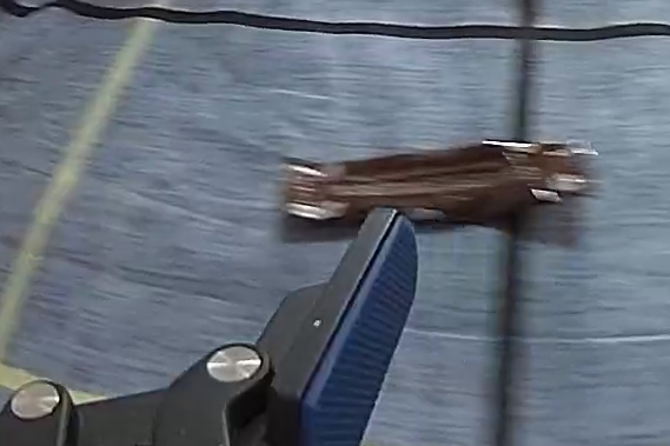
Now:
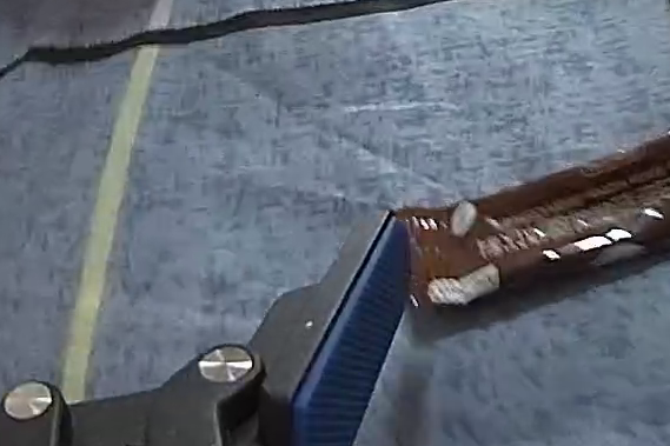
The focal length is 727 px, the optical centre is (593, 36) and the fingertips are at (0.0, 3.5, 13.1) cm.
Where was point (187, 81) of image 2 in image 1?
[172, 49]
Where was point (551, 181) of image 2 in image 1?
[391, 159]
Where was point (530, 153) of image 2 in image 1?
[388, 143]
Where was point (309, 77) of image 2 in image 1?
[256, 64]
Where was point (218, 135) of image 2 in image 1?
[185, 89]
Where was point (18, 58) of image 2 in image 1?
[48, 2]
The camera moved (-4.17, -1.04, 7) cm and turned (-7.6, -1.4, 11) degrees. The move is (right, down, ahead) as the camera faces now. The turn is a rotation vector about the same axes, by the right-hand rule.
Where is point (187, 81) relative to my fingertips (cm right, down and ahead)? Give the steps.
Same point in image 1: (172, 49)
Lens distortion: too large to triangulate
Depth ≈ 17.9 cm
Right of the camera ≈ -11.2 cm
Down from the camera ≈ 1.3 cm
From the fingertips = (right, down, depth) − fingertips = (-11.2, 1.3, 17.9) − (0.0, 3.5, 13.1) = (-11.2, -2.2, 4.8) cm
If I closed now, would that point be between the fingertips? no
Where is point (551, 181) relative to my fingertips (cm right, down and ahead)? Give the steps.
Same point in image 1: (391, 159)
Lens distortion: too large to triangulate
Depth ≈ 14.8 cm
Right of the camera = (x − centre x) × depth / focal length = (551 − 593) × 14.8 / 727 = -0.9 cm
Down from the camera = (y − centre y) × depth / focal length = (181 − 36) × 14.8 / 727 = 3.0 cm
From the fingertips = (right, down, depth) − fingertips = (-0.9, 3.0, 14.8) − (0.0, 3.5, 13.1) = (-0.9, -0.5, 1.7) cm
If I closed now, would that point be between the fingertips? no
